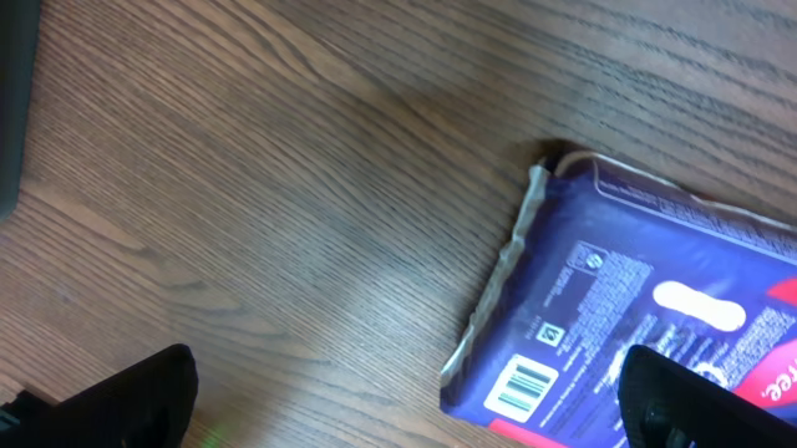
Question: Does the end effector have to travel left to line up with the barcode seen at (x=527, y=378)? Return a boolean.
Answer: false

Question: Along the gripper's forward direction, how far do the fingertips have left to the purple packet seen at (x=638, y=263)? I need it in cm. Tell me briefly.
Answer: About 4.7cm along the axis.

Question: to reach the purple packet seen at (x=638, y=263) do the jaws go right? Return a boolean.
Answer: true

Question: Find how much the barcode seen at (x=527, y=378) is above or below the end effector axis, per the wrist camera. I need it in cm. Tell me briefly.
Answer: You need 5.5cm down.

